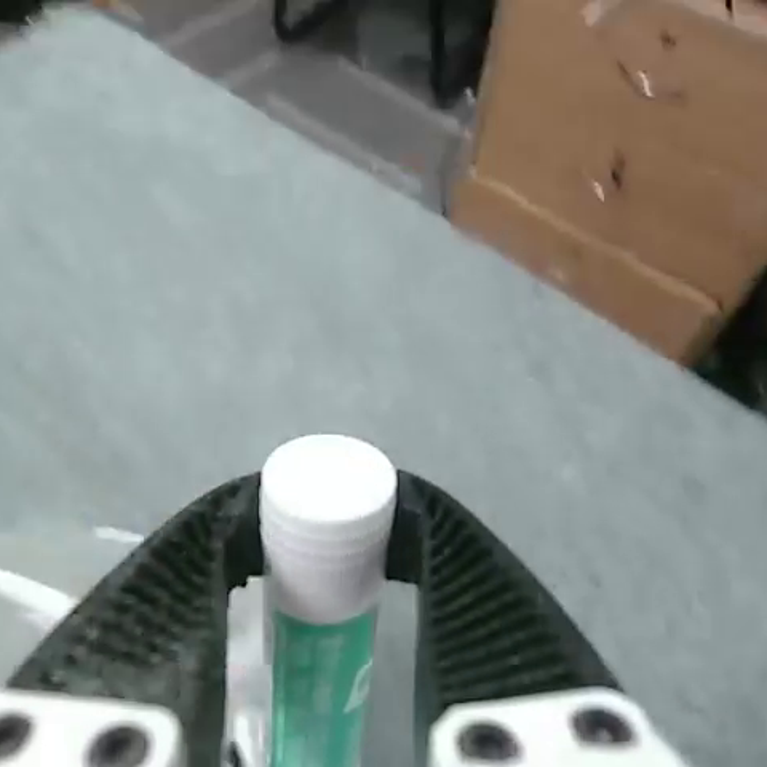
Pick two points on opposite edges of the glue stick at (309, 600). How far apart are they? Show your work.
Actual span ≈ 1.9 cm
Edge pixels: (269, 600), (377, 600)
Span in the image = 377 - 269 = 108 px
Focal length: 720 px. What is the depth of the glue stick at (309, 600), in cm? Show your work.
Depth = focal length · actual span / span in the image = 720 · 1.9 / 108 = 12.7 cm
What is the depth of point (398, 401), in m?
0.429
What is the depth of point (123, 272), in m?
0.470
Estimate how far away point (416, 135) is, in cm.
158.8
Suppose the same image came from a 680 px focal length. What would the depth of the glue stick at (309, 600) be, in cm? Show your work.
Depth = focal length · actual span / span in the image = 680 · 1.9 / 108 = 12.0 cm
